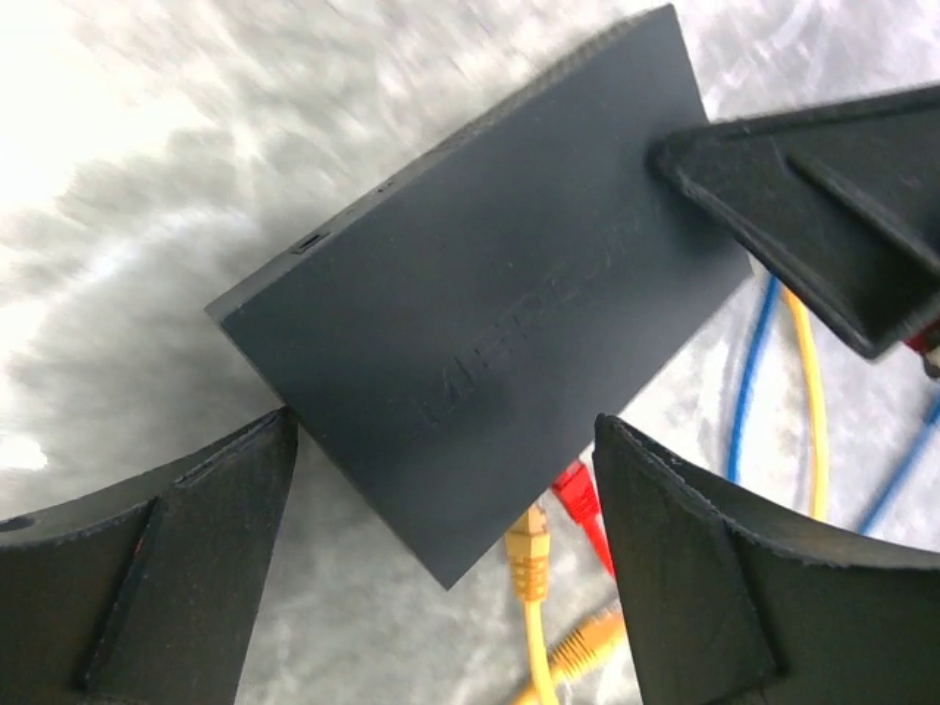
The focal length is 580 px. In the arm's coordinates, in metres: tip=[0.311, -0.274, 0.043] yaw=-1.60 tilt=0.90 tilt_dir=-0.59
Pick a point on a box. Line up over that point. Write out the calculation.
Box: at (485, 294)
Going straight down, the gripper lands at: (439, 422)
Offset right in the picture ≈ 0.014 m
Offset up in the picture ≈ 0.033 m
Picture right, in the arm's axes = (cos(yaw), sin(yaw)) = (cos(-1.60), sin(-1.60)) = (-0.029, -1.000)
Picture up, in the arm's axes = (-sin(yaw), cos(yaw)) = (1.000, -0.029)
Move = offset right × picture right + offset up × picture up = 0.014 × (-0.029, -1.000) + 0.033 × (1.000, -0.029) = (0.033, -0.015) m
Target = tip + move = (0.311, -0.274) + (0.033, -0.015) = (0.344, -0.289) m
Distance to move = √(0.033² + (-0.015)²) = 0.036 m
Already lined up (within 0.02 m)? 0.036 ≥ 0.02, so no
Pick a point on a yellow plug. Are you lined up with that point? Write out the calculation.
Yellow plug: at (530, 548)
Going straight down, the gripper lands at: (439, 422)
Offset right in the picture ≈ 0.043 m
Offset up in the picture ≈ -0.052 m
Picture right, in the arm's axes = (cos(yaw), sin(yaw)) = (cos(-1.60), sin(-1.60)) = (-0.029, -1.000)
Picture up, in the arm's axes = (-sin(yaw), cos(yaw)) = (1.000, -0.029)
Move = offset right × picture right + offset up × picture up = 0.043 × (-0.029, -1.000) + (-0.052) × (1.000, -0.029) = (-0.053, -0.041) m
Target = tip + move = (0.311, -0.274) + (-0.053, -0.041) = (0.258, -0.315) m
Distance to move = √((-0.053)² + (-0.041)²) = 0.067 m
Lined up (within 0.02 m)? 0.067 ≥ 0.02, so no
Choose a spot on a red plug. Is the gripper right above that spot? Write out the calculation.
Red plug: at (579, 498)
Going straight down, the gripper lands at: (439, 422)
Offset right in the picture ≈ 0.064 m
Offset up in the picture ≈ -0.039 m
Picture right, in the arm's axes = (cos(yaw), sin(yaw)) = (cos(-1.60), sin(-1.60)) = (-0.029, -1.000)
Picture up, in the arm's axes = (-sin(yaw), cos(yaw)) = (1.000, -0.029)
Move = offset right × picture right + offset up × picture up = 0.064 × (-0.029, -1.000) + (-0.039) × (1.000, -0.029) = (-0.041, -0.063) m
Target = tip + move = (0.311, -0.274) + (-0.041, -0.063) = (0.270, -0.337) m
Distance to move = √((-0.041)² + (-0.063)²) = 0.075 m
Lined up (within 0.02 m)? 0.075 ≥ 0.02, so no
